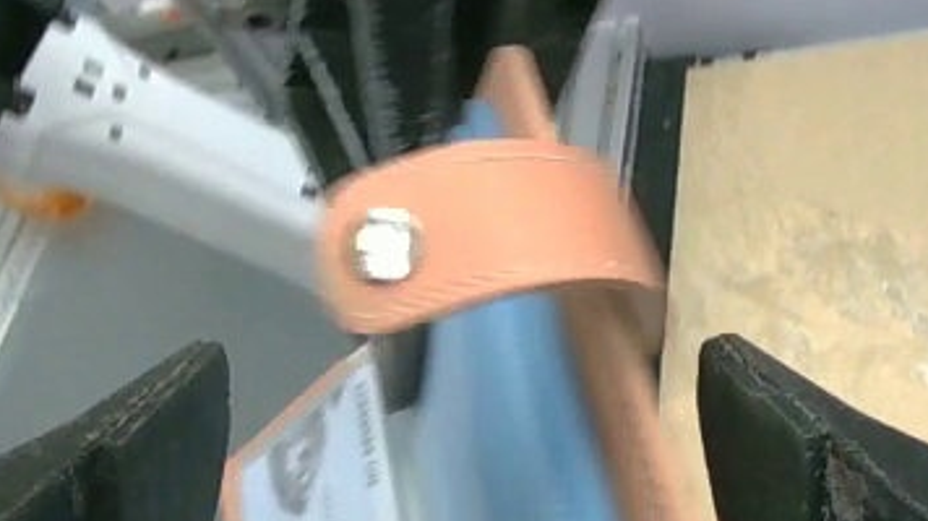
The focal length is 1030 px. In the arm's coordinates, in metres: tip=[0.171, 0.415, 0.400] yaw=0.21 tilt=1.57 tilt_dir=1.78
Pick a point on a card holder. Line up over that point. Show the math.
Card holder: at (530, 240)
Spot straight below the gripper: (460, 351)
Gap right in the picture ≈ 0.019 m
Gap up in the picture ≈ -0.003 m
Picture right, in the arm's axes = (cos(yaw), sin(yaw)) = (cos(0.21), sin(0.21)) = (0.978, 0.208)
Picture up, in the arm's axes = (-sin(yaw), cos(yaw)) = (-0.208, 0.978)
Move = gap right · picture right + gap up · picture up = 0.019 · (0.978, 0.208) + (-0.003) · (-0.208, 0.978) = (0.019, 0.001) m
New position = tip + move = (0.171, 0.415) + (0.019, 0.001) = (0.190, 0.416) m
Distance to move = √(0.019² + 0.001²) = 0.019 m
Lined up before the move (within 0.02 m)? 0.019 < 0.02, so yes
